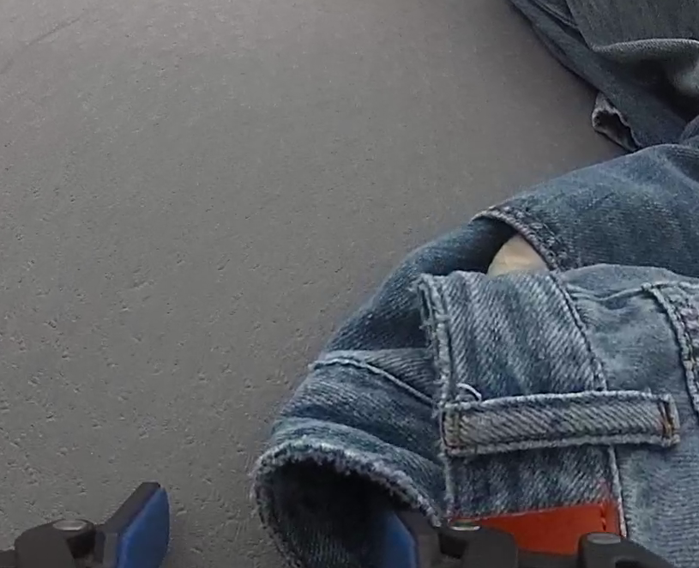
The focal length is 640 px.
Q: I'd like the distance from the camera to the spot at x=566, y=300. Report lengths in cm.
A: 14 cm.
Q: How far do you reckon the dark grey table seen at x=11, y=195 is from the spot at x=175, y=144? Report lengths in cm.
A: 6 cm.
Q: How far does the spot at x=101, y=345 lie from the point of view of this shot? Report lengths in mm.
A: 179 mm.
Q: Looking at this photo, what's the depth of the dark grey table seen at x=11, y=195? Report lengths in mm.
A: 203 mm.
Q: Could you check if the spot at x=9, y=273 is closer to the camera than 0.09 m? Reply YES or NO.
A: NO.
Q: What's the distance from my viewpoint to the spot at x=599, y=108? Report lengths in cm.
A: 30 cm.
